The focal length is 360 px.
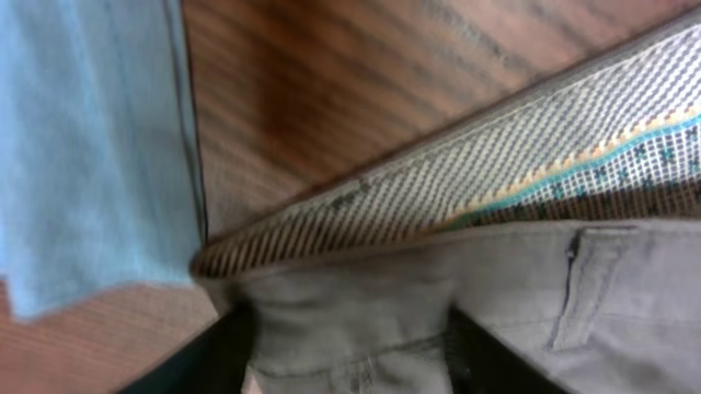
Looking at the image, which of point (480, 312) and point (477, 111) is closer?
point (477, 111)

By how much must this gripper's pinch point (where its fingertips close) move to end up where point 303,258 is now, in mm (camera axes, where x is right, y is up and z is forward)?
(-11, 19, -7)

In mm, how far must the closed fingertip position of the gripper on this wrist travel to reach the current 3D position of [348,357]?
13

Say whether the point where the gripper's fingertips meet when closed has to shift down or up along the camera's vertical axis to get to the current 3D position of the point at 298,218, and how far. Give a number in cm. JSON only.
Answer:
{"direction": "up", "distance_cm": 2.9}

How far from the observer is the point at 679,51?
72mm

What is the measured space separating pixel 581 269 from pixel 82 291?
0.423ft

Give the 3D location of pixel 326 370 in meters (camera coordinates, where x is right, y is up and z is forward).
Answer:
(-0.007, -0.049, 0.101)

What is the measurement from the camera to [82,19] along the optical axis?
0.213 feet

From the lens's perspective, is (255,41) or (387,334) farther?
(387,334)

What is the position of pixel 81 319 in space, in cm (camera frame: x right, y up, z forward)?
(-7.9, -3.5, 10.2)

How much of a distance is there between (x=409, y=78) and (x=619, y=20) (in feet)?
0.14

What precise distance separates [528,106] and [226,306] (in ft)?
0.28

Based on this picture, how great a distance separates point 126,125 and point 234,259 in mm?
39

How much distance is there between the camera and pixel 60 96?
2.73 inches

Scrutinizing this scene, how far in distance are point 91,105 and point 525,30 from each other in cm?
8.9

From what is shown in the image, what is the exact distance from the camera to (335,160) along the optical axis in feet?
0.26

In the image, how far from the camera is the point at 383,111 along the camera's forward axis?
0.08 meters

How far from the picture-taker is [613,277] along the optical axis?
3.71 inches

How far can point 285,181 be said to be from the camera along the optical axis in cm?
8.2

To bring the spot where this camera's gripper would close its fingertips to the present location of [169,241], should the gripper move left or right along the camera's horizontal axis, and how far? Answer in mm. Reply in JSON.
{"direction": "left", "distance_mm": 44}

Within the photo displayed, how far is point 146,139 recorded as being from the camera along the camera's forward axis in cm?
7.7

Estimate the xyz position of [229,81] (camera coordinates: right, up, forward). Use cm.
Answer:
(-2.6, 2.4, 7.4)

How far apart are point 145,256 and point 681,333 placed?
15.2cm

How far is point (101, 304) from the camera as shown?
0.10 meters

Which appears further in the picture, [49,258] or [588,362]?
[588,362]
